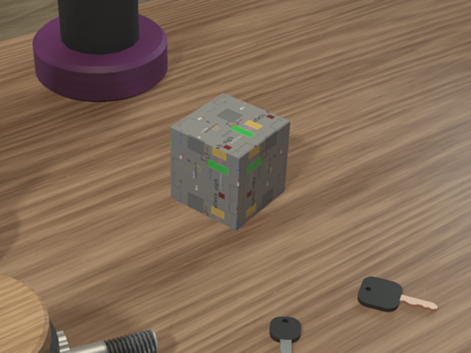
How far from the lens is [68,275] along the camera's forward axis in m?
0.62

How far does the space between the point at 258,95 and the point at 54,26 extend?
0.20m

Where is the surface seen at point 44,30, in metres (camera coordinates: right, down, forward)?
(-0.172, -0.131, 0.836)

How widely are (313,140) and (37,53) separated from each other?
25.2 centimetres

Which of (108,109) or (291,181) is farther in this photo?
(108,109)

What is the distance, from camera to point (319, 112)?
0.80m

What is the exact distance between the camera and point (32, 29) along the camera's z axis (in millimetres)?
1185

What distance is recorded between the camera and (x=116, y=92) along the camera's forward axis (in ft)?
2.62

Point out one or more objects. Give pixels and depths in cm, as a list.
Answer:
- key [285, 332]: 58.3 cm

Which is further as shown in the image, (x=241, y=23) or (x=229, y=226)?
(x=241, y=23)

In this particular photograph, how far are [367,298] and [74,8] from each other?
35.7cm

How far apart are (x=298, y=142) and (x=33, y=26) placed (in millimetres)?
545

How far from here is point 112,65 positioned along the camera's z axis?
2.583 feet

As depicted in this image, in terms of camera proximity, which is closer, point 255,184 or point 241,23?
point 255,184

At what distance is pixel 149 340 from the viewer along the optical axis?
1.789 ft

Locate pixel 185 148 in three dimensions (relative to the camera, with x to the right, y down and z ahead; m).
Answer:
(-0.035, -0.020, 0.660)

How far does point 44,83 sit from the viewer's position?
81.4cm

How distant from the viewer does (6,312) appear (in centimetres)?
45.0
